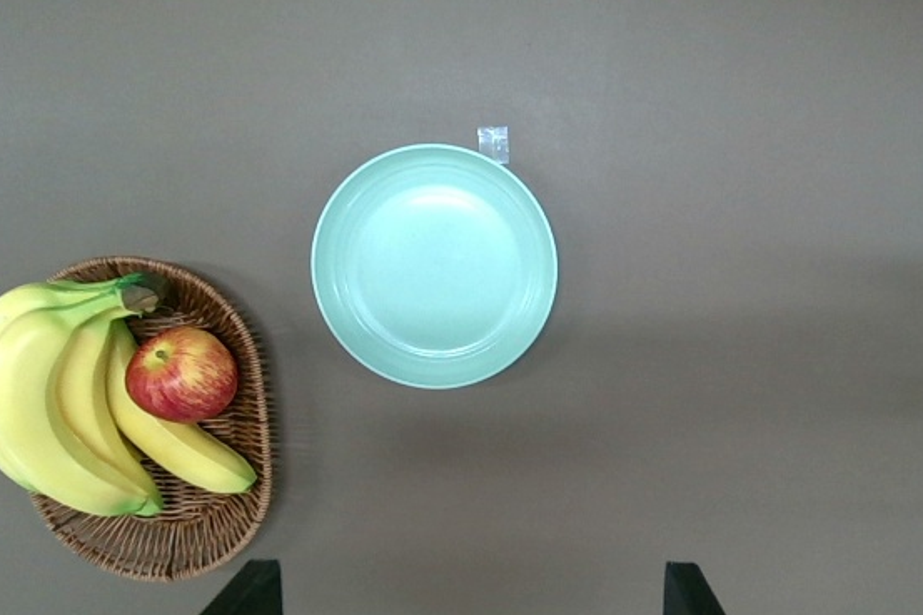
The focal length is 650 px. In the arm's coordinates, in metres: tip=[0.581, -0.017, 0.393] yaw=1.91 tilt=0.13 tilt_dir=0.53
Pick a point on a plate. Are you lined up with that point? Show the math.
Plate: at (434, 264)
Going straight down, the gripper lands at: (492, 307)
Error right in the image ≈ -0.047 m
Error up in the image ≈ 0.037 m
Image right, in the arm's axes = (cos(yaw), sin(yaw)) = (cos(1.91), sin(1.91)) = (-0.333, 0.943)
Image up, in the arm's axes = (-sin(yaw), cos(yaw)) = (-0.943, -0.333)
Move = error right * image right + error up * image up = -0.047 * (-0.333, 0.943) + 0.037 * (-0.943, -0.333) = (-0.019, -0.057) m
Goal = tip + move = (0.581, -0.017) + (-0.019, -0.057) = (0.562, -0.074) m
Distance to move = sqrt((-0.019)^2 + (-0.057)^2) = 0.060 m
Lined up (within 0.02 m)? 0.060 >= 0.02, so no
